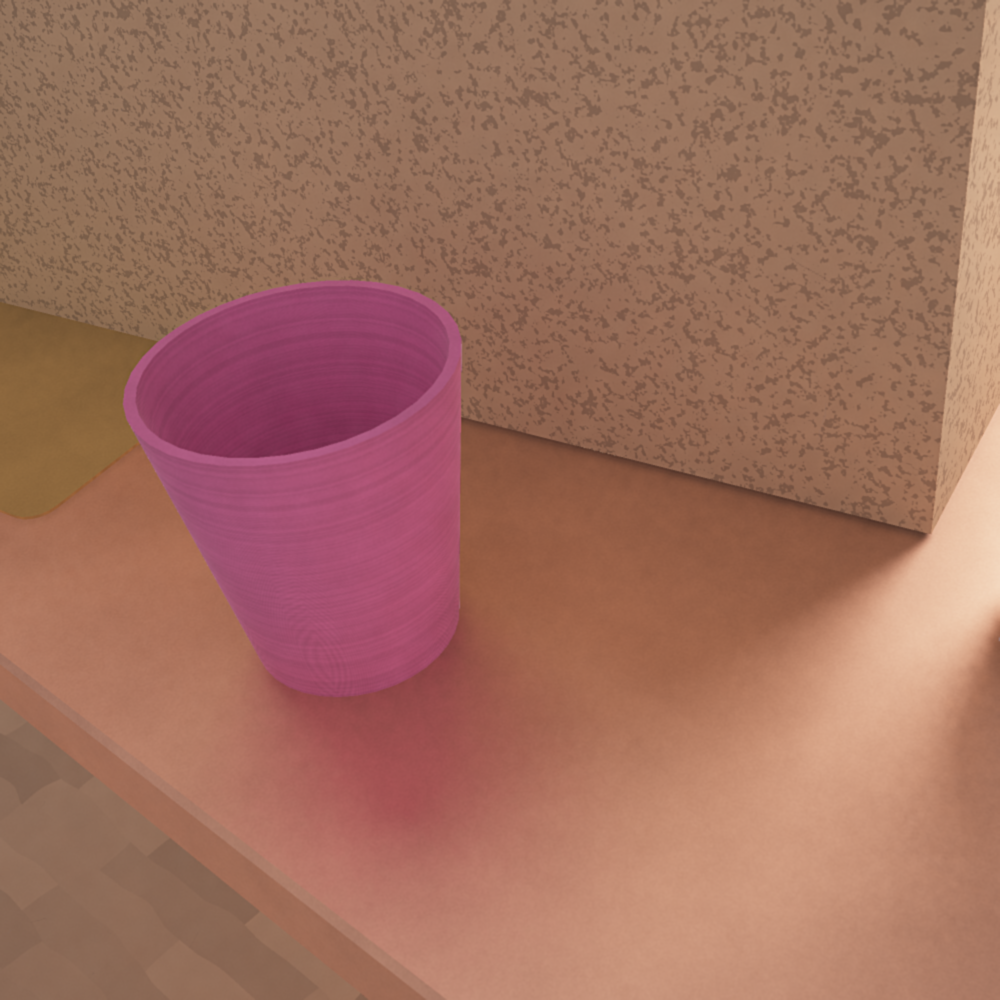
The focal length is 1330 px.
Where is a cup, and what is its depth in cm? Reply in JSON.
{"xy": [333, 517], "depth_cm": 31.0}
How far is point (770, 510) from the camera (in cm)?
39.9
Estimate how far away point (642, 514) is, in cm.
40.5
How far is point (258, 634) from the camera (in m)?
0.350
